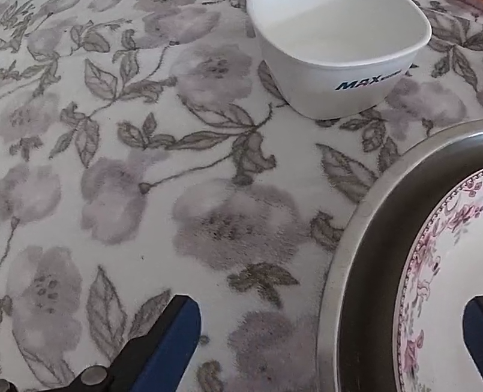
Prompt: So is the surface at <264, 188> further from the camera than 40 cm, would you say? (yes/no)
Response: no

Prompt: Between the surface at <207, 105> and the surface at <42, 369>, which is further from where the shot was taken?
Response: surface at <207, 105>

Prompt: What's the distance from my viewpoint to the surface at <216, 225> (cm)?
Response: 21.2

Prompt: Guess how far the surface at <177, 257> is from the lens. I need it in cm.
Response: 20.6

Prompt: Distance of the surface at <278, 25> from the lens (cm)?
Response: 25.2

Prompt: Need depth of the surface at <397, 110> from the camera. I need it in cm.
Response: 23.8

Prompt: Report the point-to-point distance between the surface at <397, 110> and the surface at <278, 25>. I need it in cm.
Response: 10.9

